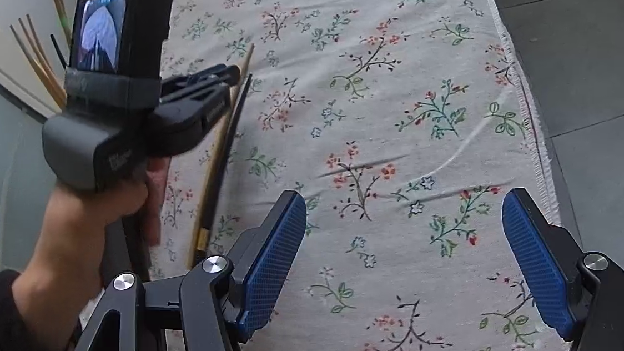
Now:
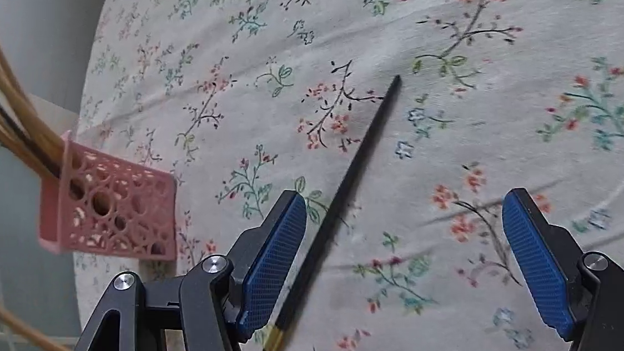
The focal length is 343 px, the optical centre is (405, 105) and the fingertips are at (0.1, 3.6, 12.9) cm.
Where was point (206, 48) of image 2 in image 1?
[208, 62]
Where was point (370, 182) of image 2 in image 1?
[294, 150]
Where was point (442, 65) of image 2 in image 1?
[348, 83]
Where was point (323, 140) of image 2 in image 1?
[272, 124]
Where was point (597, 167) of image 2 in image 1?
[431, 149]
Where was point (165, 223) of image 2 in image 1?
[158, 179]
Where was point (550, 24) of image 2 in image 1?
[420, 58]
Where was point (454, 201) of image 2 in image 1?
[338, 163]
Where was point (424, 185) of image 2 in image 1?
[323, 153]
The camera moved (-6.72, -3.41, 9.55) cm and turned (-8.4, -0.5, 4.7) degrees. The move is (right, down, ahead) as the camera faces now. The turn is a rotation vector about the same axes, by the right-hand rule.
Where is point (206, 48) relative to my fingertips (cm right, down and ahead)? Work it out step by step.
Same point in image 1: (208, 62)
Lens distortion: too large to triangulate
Estimated depth ≈ 24.5 cm
Right of the camera ≈ -16.4 cm
Down from the camera ≈ -4.8 cm
From the fingertips = (right, down, depth) - fingertips = (-16.4, -4.8, 24.5) - (0.1, 3.6, 12.9) = (-16.5, -8.4, 11.6) cm
Would the fingertips close on that exact spot? no
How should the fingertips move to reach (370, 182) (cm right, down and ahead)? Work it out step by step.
Same point in image 1: (294, 150)
Lens distortion: small
Without the rotation = (294, 150) rotated by (8.4, 0.5, -4.7) degrees = (300, 108)
Parallax in y = 108 - 182 = -74 px
Pixels from centre = 108 - 105 = 3 px
Depth = (focal length · move down - pixels from centre · move ahead) / parallax = (343 · (-3.41) - 3 · 9.55) / (-74) = (-1169.63 - 28.65) / (-74) = -1198.28 / (-74) = 16.2 cm
Right of the camera = (x - centre x) · depth / focal length = (370 - 405) · 16.2 / 343 = -1.7 cm
Down from the camera = (y - centre y) · depth / focal length = (182 - 105) · 16.2 / 343 = 3.6 cm
From the fingertips = (right, down, depth) - fingertips = (-1.7, 3.6, 16.2) - (0.1, 3.6, 12.9) = (-1.8, 0.0, 3.3) cm
Would the fingertips close on that exact spot? no
